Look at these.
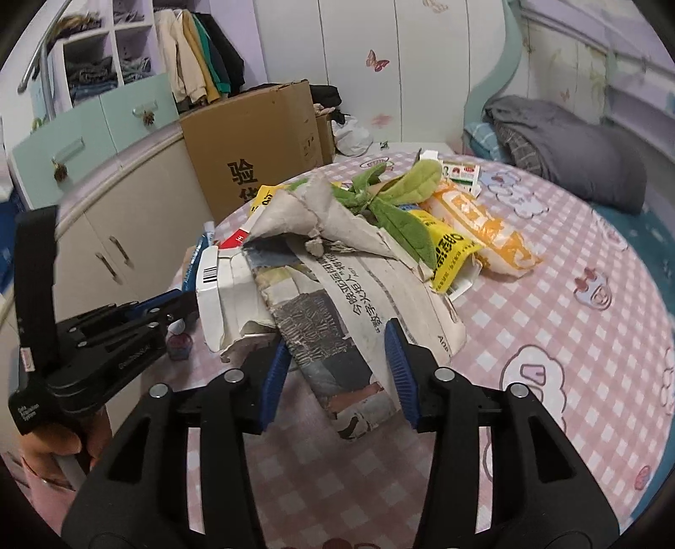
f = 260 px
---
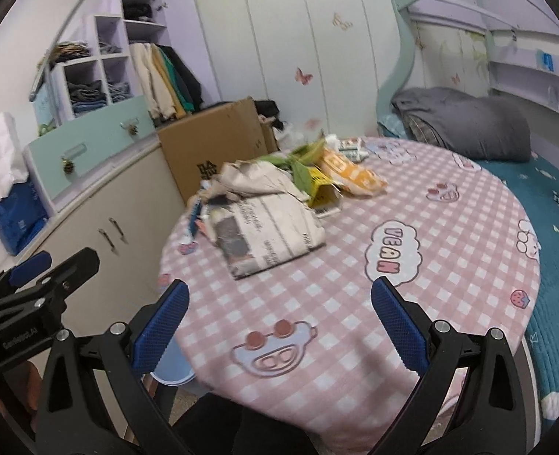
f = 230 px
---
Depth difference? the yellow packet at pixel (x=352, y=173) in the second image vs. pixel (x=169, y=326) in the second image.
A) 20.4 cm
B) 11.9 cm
A
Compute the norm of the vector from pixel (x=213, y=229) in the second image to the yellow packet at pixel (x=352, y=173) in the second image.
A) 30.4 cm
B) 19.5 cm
B
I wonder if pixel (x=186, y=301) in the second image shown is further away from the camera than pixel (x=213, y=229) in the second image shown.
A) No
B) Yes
A
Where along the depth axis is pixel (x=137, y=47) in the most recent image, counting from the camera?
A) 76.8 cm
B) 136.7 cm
A
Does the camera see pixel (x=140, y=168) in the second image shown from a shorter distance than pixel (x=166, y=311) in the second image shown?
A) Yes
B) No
B
